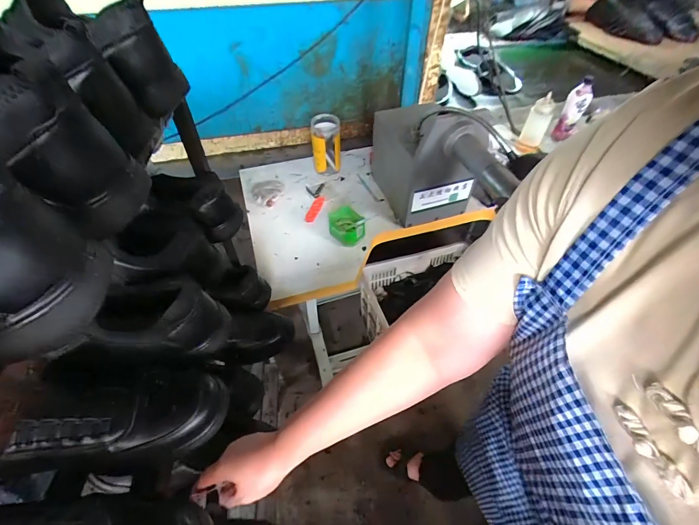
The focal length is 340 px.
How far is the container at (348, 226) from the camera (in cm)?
89.6
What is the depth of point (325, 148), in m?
1.011
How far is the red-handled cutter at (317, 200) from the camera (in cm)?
100.2
